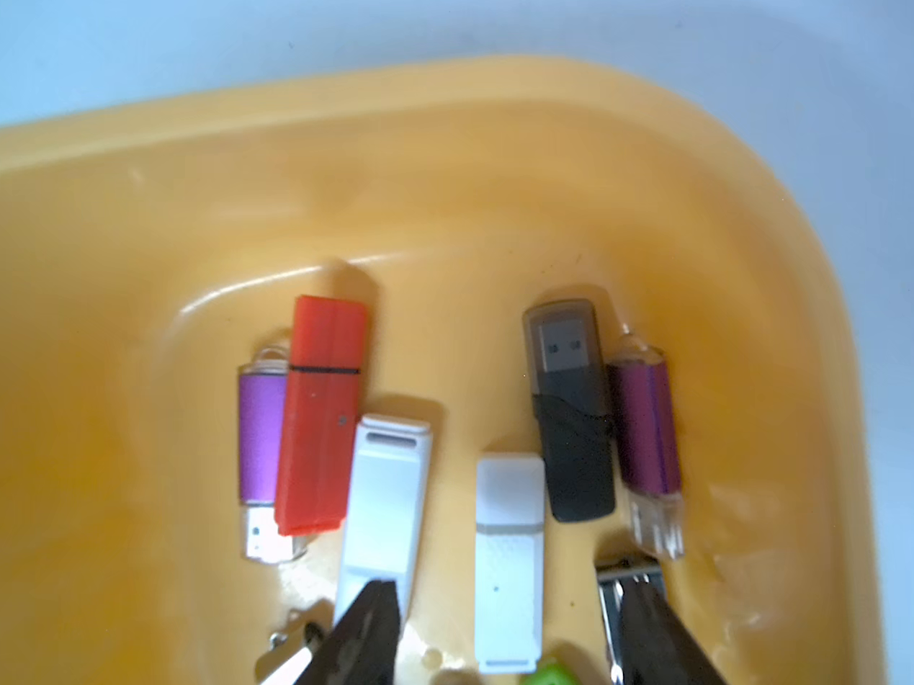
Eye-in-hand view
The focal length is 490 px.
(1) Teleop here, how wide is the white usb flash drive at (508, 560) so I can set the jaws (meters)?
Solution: around 0.018 meters
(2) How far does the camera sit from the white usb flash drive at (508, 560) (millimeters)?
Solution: around 125 millimeters
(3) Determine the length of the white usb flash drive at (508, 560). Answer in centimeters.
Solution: around 5.6 centimeters
